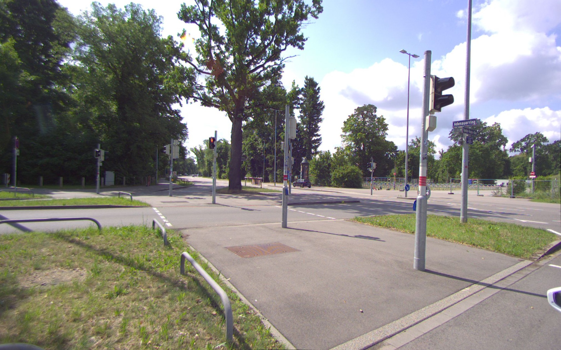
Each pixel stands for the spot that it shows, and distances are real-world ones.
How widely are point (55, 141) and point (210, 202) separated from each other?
21927mm

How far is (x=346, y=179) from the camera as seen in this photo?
52424 millimetres

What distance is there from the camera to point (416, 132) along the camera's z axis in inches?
187

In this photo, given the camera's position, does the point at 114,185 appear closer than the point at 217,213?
No

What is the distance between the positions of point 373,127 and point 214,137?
71853mm

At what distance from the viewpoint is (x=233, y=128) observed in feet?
73.2

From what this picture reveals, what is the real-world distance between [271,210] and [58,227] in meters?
7.07

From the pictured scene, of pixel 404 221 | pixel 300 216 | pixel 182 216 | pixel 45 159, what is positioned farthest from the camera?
pixel 45 159

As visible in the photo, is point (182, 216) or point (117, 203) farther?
point (117, 203)

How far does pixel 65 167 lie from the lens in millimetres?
26787

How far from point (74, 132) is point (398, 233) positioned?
32443 millimetres

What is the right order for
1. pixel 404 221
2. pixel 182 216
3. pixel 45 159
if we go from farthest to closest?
1. pixel 45 159
2. pixel 182 216
3. pixel 404 221

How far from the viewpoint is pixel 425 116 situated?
462 cm

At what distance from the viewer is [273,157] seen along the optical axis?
251 feet

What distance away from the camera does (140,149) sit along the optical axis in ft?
104

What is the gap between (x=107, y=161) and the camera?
28502 mm

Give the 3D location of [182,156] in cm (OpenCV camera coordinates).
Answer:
(-2262, -443, 6492)

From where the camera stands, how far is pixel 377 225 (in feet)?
29.1

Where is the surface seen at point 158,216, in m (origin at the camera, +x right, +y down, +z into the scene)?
(-4.00, 1.21, 9.26)

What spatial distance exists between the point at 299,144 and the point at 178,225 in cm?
6399

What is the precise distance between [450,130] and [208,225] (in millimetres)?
8348

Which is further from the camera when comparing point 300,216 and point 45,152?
point 45,152

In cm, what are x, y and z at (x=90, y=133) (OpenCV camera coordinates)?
(-1950, -428, 2922)
